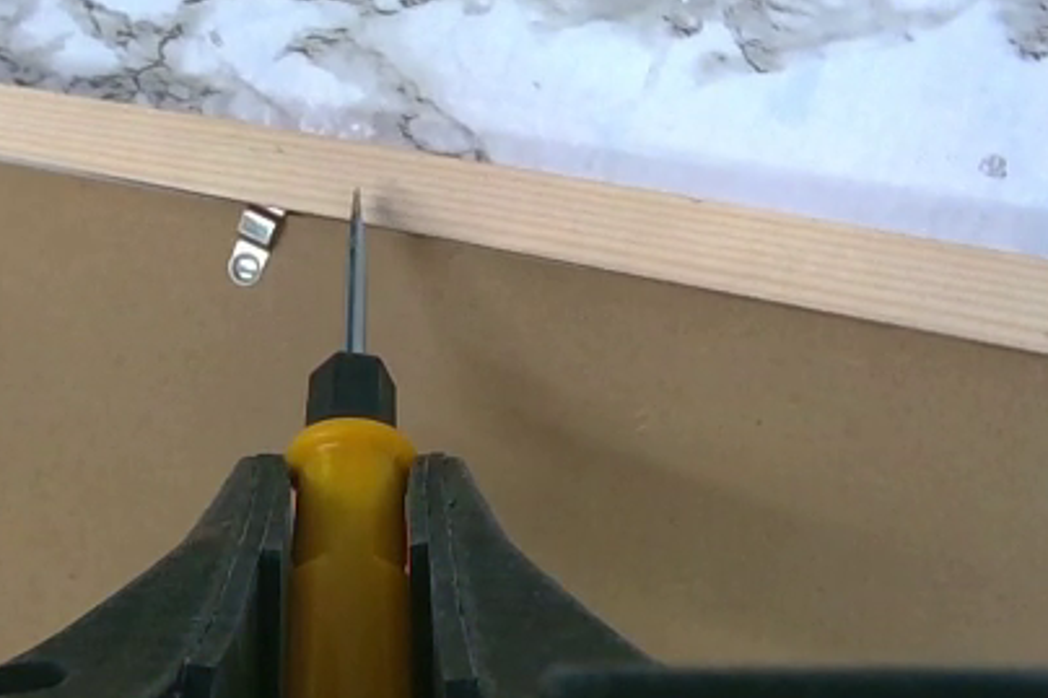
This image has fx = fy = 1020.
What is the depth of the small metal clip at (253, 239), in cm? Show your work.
True size ≈ 1.7 cm
Endpoints: (237, 284), (265, 208)
Apparent size = √((265 - 237)² + (284 - 208)²) = 81 px
Depth = focal length × true size / apparent size = 1020 × 1.7 / 81 = 21.4 cm
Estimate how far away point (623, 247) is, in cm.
18.9
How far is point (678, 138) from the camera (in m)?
0.20
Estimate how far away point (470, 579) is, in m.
0.10
